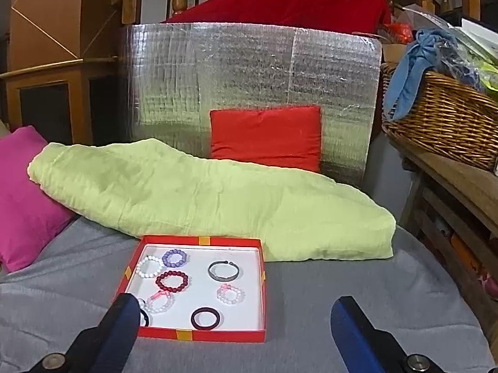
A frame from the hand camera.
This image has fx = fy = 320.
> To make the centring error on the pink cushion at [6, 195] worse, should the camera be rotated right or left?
right
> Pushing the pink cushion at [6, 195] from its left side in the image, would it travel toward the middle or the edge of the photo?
the middle
